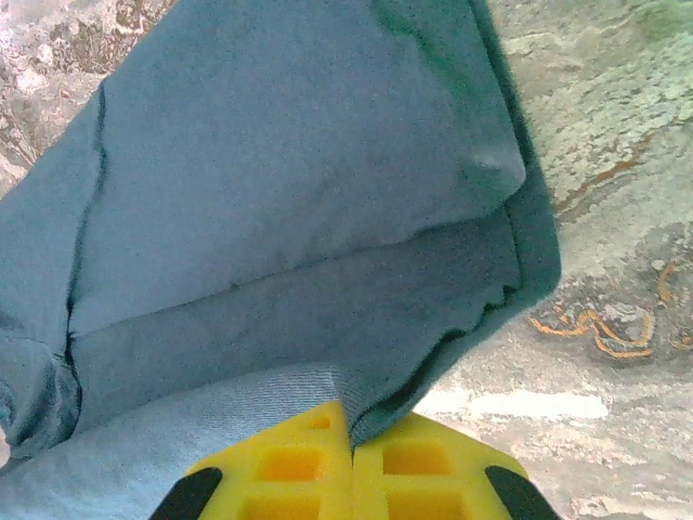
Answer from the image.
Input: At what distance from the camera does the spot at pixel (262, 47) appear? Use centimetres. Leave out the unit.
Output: 17.9
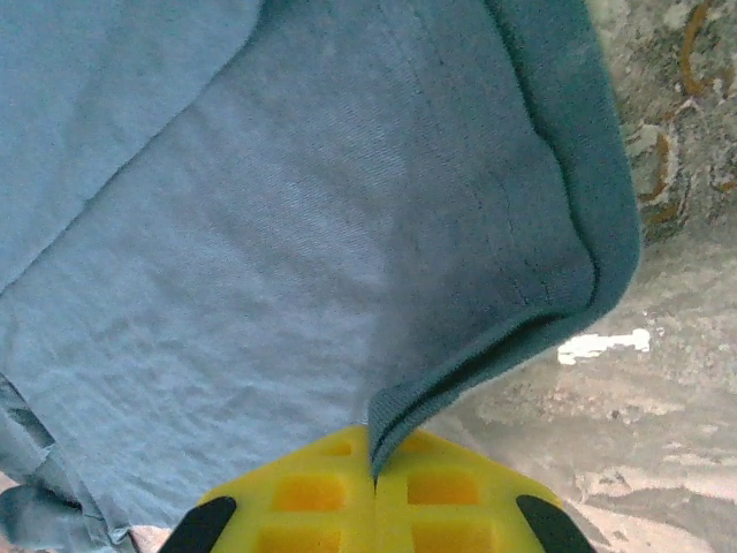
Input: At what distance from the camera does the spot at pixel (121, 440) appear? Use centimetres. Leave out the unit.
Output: 27.7
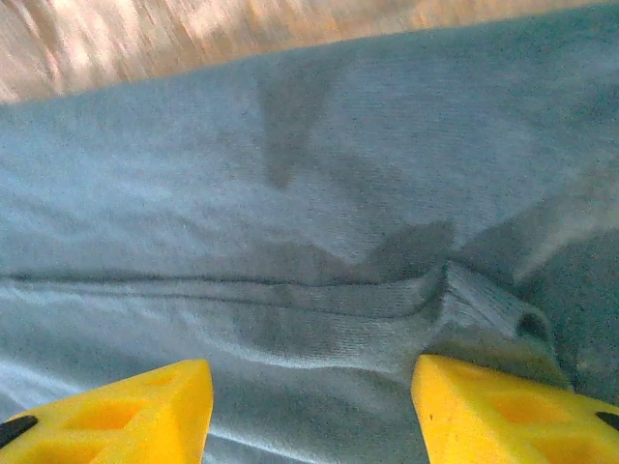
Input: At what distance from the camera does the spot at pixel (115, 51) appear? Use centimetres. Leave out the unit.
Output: 10.6
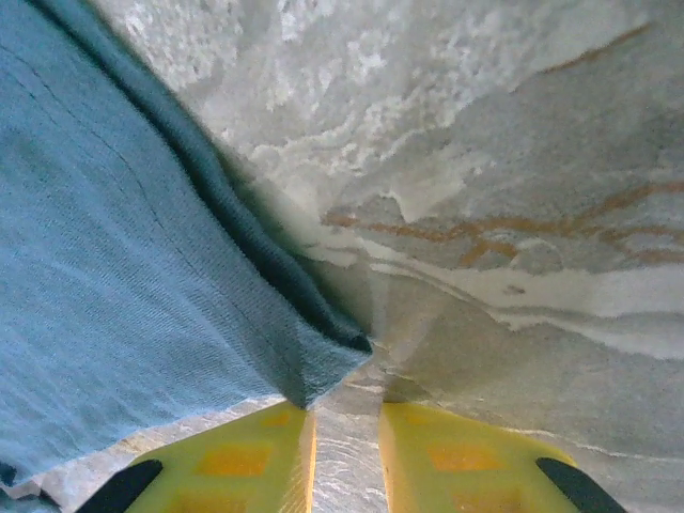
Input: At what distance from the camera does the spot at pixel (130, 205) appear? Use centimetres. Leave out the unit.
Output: 7.6
